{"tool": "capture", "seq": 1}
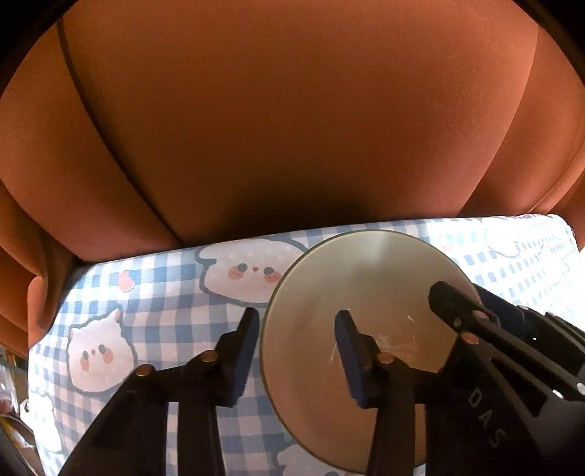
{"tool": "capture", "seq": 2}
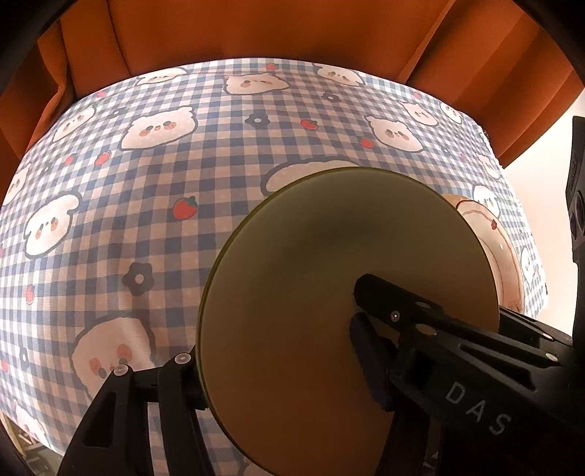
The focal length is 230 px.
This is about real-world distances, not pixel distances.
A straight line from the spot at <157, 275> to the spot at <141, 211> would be 6.6 centimetres long.
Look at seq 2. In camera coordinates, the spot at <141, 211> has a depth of 17.0 centimetres.
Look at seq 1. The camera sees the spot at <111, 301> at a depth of 16.4 centimetres.
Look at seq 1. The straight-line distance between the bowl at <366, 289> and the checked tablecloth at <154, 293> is 17.6 centimetres.
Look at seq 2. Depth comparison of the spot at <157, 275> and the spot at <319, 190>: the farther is the spot at <157, 275>.
